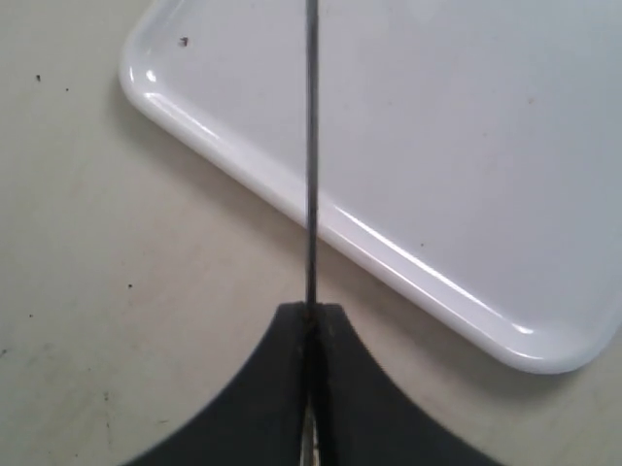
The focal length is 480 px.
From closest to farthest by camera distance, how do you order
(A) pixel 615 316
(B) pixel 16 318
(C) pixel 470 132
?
(A) pixel 615 316, (C) pixel 470 132, (B) pixel 16 318

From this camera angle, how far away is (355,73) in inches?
9.19

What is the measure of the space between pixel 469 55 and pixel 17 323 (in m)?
0.26

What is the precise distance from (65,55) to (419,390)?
0.25 m

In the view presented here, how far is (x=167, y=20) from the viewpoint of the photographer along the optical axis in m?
0.25

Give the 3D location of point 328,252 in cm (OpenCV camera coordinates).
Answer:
(0.9, 1.9, 22.2)

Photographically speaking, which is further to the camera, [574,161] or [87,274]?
[87,274]

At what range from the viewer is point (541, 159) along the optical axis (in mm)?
213

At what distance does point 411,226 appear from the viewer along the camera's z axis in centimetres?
21.7

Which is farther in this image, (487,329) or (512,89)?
(512,89)

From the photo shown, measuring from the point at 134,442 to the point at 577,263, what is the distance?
21.1 cm

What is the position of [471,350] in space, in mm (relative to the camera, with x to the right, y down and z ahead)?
(69, 60, 206)

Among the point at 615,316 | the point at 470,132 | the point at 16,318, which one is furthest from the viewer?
the point at 16,318

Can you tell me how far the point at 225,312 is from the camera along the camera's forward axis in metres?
0.23

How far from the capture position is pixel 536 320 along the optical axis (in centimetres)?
20.2

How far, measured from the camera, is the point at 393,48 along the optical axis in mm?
232

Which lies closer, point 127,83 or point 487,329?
point 487,329

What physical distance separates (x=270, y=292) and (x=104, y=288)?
0.274ft

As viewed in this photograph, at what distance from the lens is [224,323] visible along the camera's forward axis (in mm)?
224

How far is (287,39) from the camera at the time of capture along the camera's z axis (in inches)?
9.54

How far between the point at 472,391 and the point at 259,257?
0.360 feet

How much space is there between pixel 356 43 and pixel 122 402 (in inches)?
8.04

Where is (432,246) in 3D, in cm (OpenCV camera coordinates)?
(5.5, 1.5, 21.4)
